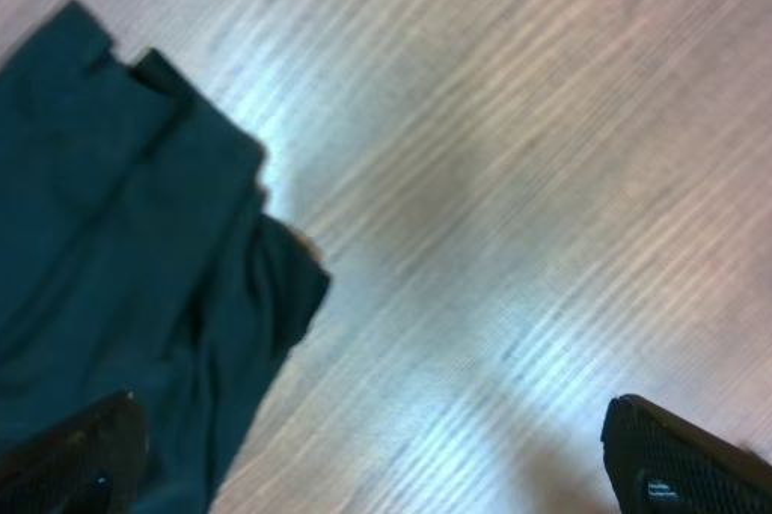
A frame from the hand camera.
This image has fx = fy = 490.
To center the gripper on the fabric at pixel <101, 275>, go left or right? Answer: Left.
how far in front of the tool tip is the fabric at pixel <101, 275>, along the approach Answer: Roughly 8.0 in.
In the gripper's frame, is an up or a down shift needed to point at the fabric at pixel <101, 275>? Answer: Down.
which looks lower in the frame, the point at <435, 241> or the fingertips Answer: The fingertips.
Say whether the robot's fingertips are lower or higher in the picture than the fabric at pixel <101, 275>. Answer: Lower.
